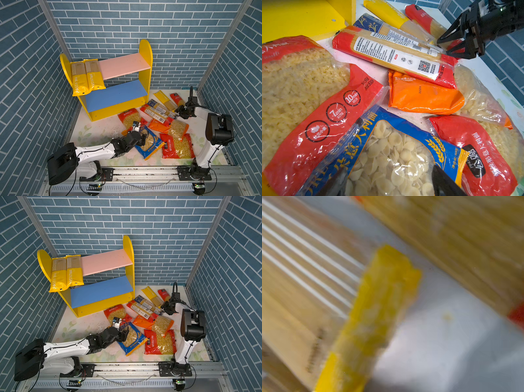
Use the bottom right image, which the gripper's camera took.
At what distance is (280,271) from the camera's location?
10.9 centimetres

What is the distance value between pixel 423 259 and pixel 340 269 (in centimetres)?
4.0

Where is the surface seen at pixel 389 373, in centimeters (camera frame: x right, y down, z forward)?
(-0.2, 4.3, 12.5)

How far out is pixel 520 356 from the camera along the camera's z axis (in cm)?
9.5

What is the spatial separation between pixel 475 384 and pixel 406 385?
0.118ft

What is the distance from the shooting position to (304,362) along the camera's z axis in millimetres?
107

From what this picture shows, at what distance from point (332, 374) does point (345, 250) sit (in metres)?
0.05

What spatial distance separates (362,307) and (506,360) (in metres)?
0.07

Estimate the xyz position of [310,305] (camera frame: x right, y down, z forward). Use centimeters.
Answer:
(-3.9, 0.5, 10.2)

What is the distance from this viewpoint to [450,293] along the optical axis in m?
0.10

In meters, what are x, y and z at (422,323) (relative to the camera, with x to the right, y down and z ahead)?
(0.014, 0.014, 0.112)

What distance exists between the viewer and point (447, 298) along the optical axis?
10.6 cm

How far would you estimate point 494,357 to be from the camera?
0.326 feet

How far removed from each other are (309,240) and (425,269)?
55mm

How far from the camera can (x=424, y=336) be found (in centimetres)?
11.3

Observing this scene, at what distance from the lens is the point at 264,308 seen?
0.385 feet

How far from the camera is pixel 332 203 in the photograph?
5.03 inches

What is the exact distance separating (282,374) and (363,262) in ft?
0.31
